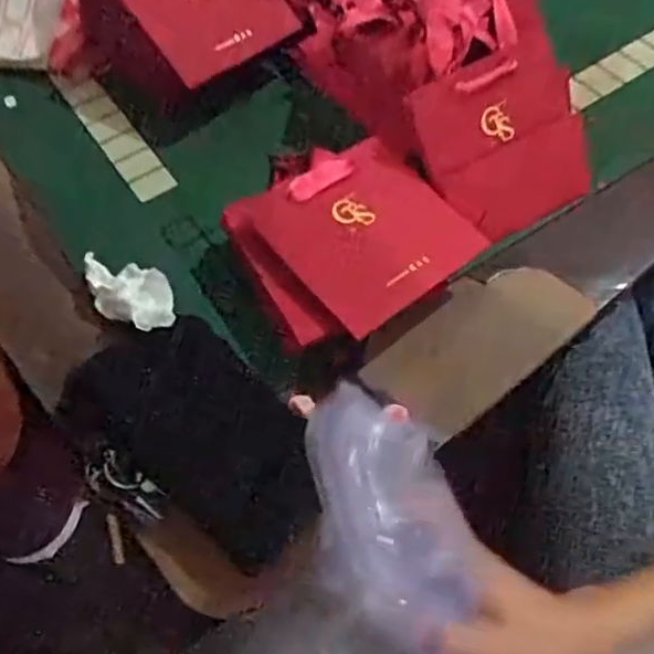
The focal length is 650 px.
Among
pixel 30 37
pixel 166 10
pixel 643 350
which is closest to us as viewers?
pixel 643 350

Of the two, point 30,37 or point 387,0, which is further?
point 30,37

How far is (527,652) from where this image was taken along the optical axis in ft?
1.15

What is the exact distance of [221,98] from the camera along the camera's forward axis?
680 millimetres

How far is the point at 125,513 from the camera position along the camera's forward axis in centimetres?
45.7

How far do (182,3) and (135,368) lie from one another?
366 mm

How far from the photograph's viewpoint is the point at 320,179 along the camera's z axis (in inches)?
21.06

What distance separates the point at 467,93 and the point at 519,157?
75 millimetres

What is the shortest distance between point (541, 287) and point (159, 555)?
36.8 centimetres

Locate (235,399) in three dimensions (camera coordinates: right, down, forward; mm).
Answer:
(-70, 57, 493)

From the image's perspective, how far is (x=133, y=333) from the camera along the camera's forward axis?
52.0 cm

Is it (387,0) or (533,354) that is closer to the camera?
(533,354)

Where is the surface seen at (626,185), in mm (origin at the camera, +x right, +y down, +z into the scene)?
(265, -122, 593)

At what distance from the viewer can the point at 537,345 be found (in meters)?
0.53

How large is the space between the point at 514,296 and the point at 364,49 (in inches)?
9.44

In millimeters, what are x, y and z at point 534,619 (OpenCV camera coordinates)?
(119, 170, 366)

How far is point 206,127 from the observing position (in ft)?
2.28

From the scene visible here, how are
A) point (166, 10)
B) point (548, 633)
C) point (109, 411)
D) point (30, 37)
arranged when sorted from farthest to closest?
point (30, 37)
point (166, 10)
point (109, 411)
point (548, 633)

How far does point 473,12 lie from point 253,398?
0.36 meters

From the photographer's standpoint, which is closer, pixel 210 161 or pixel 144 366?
pixel 144 366

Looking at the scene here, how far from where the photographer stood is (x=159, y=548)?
44.7 centimetres

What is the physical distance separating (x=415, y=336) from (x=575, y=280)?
0.14 m

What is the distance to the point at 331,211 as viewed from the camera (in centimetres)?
52.2
